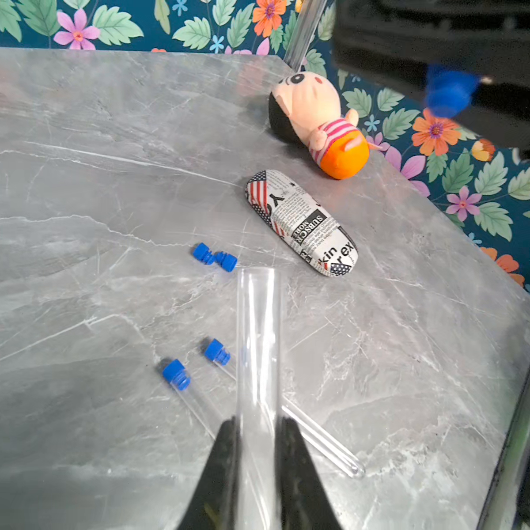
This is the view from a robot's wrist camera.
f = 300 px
Estimate depth: the newsprint-patterned case. (in meters) Tell me briefly.
Close to 0.337 meters.

What width must the gripper clear to close on the blue stopper? (in meters) Tell me briefly.
I'd put it at 0.014 meters.

